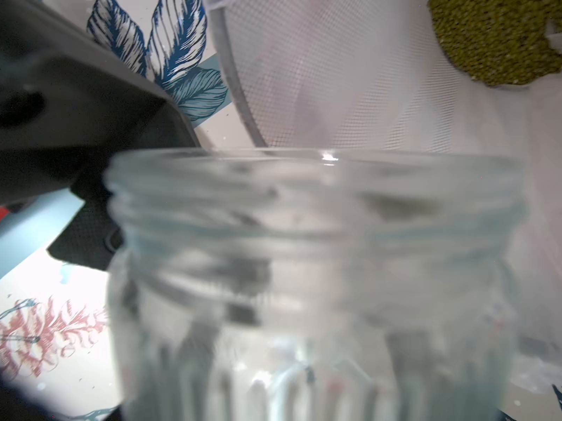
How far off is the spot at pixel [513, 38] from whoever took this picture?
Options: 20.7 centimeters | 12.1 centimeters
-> 20.7 centimeters
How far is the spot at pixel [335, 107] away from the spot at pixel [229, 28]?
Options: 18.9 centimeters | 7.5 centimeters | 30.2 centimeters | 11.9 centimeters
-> 11.9 centimeters
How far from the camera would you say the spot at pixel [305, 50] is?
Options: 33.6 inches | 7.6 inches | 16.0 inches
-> 7.6 inches
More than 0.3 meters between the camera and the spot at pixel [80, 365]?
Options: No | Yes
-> Yes
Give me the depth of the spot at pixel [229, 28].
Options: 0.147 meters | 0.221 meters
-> 0.147 meters
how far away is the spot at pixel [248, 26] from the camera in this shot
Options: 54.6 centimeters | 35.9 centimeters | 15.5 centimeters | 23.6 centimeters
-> 15.5 centimeters
